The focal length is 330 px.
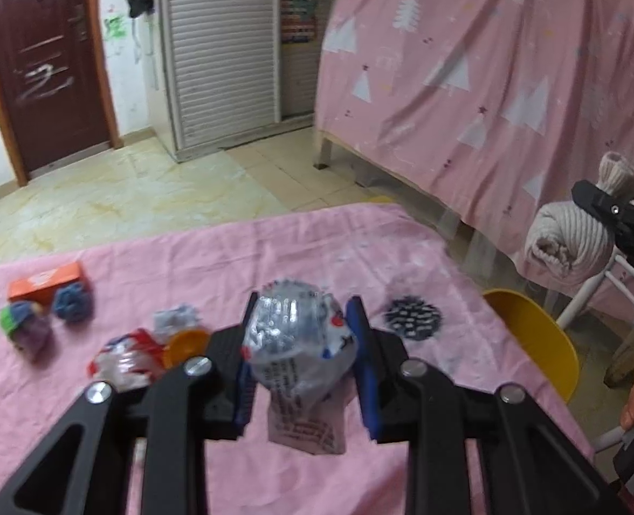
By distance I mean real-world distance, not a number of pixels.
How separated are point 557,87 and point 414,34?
64.3 centimetres

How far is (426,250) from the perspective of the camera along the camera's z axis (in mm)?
335

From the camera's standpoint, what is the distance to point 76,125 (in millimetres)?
1790

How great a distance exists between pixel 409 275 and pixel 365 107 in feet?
4.453

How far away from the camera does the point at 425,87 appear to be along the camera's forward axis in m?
1.199

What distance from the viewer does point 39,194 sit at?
5.330ft

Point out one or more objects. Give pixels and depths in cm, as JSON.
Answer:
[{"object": "small grey-white scrap", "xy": [174, 320], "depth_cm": 23.6}, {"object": "blue knitted ball", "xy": [71, 302], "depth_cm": 23.2}, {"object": "crumpled silver foil wrapper", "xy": [294, 346], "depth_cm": 8.9}, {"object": "orange plastic cap", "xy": [184, 346], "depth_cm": 22.8}, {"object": "red-and-white crumpled wrapper", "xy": [121, 362], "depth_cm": 17.6}, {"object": "orange box", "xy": [44, 285], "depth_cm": 23.7}]

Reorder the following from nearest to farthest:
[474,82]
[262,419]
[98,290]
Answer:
[262,419] < [98,290] < [474,82]

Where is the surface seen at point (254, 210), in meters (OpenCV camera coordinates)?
(-0.310, -0.233, 1.614)

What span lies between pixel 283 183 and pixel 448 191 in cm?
90.5

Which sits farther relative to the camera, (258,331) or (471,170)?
(471,170)

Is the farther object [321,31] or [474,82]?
[321,31]

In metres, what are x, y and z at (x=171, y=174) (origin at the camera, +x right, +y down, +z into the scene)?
(-0.875, -0.486, 1.825)

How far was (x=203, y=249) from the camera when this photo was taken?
0.317 metres

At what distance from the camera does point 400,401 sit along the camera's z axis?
7.3cm

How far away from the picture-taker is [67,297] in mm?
231

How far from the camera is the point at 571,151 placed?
2.801 ft

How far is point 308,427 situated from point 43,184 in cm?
256.2
